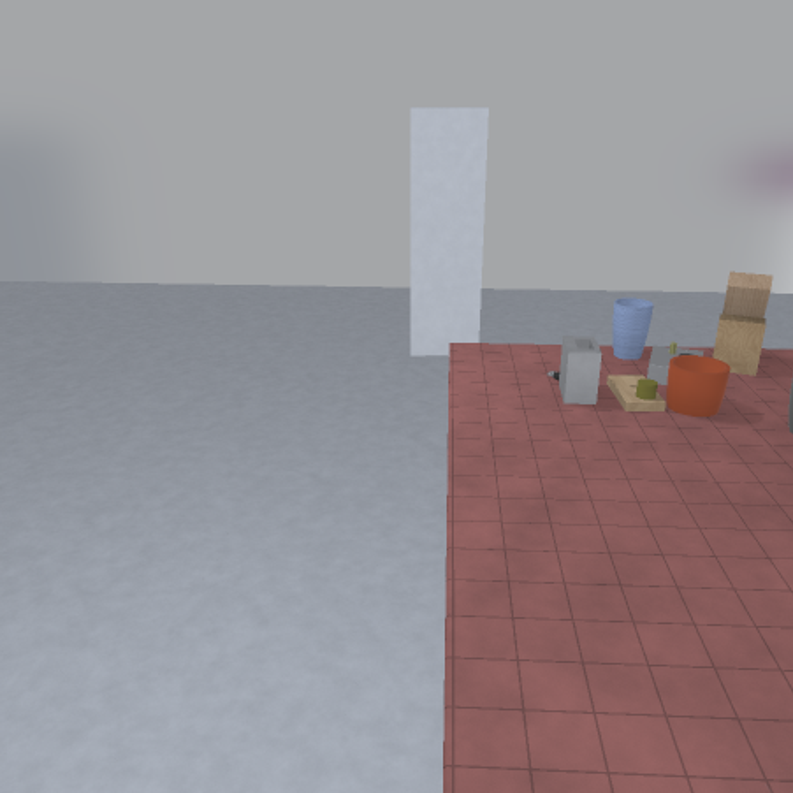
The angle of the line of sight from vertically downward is 68°.
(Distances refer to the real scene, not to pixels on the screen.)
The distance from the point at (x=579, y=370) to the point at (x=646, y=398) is 99 mm.
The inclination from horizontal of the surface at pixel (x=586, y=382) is 90°.
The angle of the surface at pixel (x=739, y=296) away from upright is 36°.
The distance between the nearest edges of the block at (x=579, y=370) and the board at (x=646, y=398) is 28 mm.
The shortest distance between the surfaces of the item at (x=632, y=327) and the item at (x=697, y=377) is 127 mm.
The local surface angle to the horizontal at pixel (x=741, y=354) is 90°.
